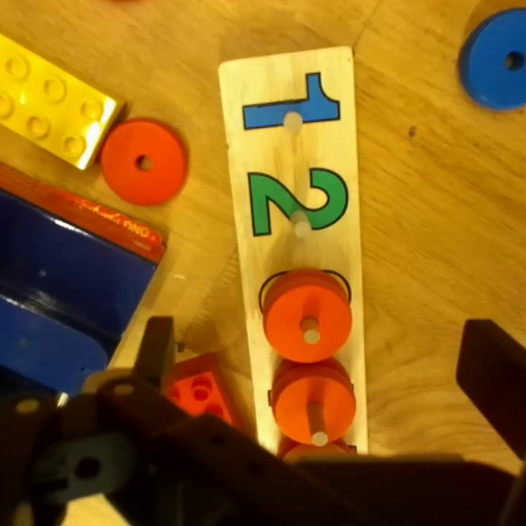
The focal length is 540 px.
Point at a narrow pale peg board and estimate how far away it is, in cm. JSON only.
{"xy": [269, 150], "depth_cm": 22.4}
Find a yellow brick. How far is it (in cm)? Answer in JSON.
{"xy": [30, 95], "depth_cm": 21.2}
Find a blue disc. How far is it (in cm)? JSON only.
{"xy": [513, 60], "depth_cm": 21.6}
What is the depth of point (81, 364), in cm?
17.8
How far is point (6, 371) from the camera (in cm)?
24.6
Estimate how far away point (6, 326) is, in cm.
17.5
